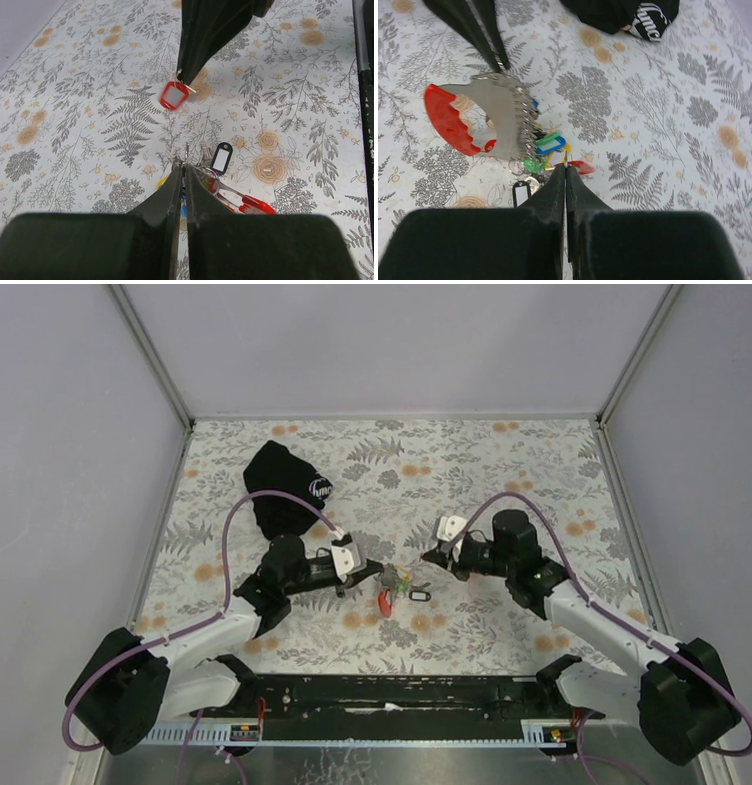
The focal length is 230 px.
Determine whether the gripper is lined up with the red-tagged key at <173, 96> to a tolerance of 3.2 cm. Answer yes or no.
Yes.
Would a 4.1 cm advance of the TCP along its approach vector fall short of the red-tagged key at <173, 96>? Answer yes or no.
Yes.
